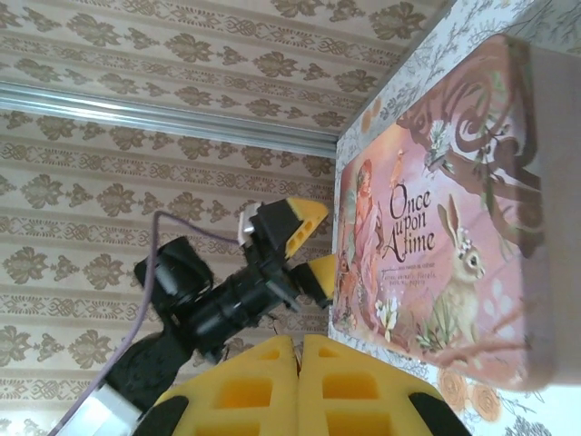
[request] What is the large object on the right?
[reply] A pink illustrated storybook tin
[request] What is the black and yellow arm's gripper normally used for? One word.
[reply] Grasping
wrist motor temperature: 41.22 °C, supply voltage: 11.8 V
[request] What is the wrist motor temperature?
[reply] 41.22 °C
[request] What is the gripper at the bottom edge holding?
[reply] It isn't holding anything; its yellow fingers look closed on each other.
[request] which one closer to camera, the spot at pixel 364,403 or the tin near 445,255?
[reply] The spot at pixel 364,403.
